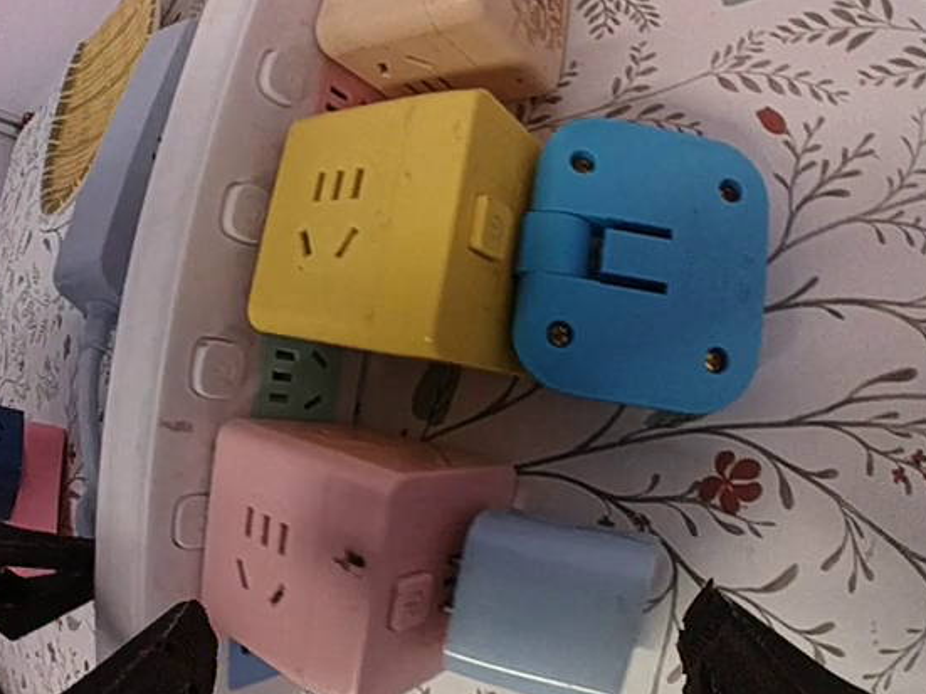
**A guess about which side of the socket the pale blue plug is on turned out correct. Which side was guessed, right or left?**
right

**Which is horizontally closer to the image's right edge, the socket or the pale blue plug?**
the pale blue plug

